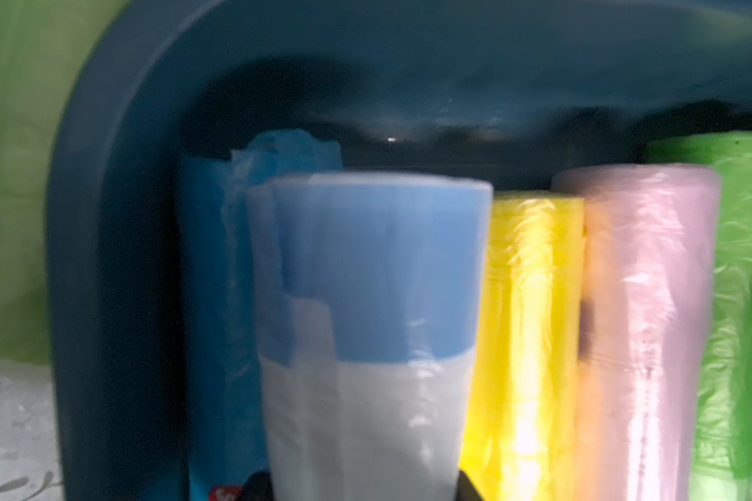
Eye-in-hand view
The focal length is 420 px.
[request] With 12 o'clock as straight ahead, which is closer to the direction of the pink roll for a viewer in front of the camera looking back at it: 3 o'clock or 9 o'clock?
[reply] 9 o'clock
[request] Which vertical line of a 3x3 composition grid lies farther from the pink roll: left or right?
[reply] left
